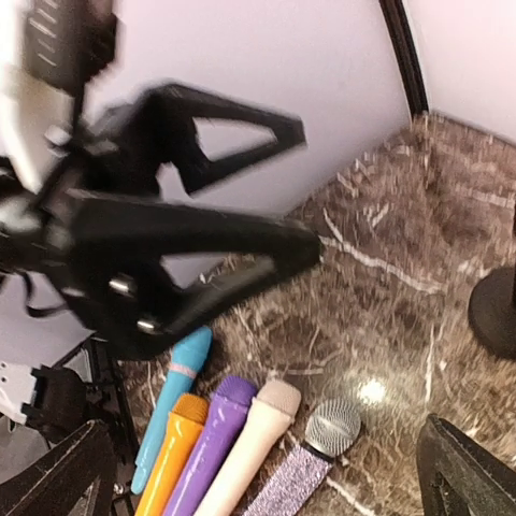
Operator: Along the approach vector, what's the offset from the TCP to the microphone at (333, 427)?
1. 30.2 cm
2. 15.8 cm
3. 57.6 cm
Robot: 2
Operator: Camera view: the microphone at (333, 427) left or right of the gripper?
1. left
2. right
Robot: 2
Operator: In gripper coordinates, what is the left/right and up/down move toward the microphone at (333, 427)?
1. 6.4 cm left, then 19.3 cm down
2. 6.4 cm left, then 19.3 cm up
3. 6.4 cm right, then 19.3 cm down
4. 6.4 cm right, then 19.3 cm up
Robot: 3
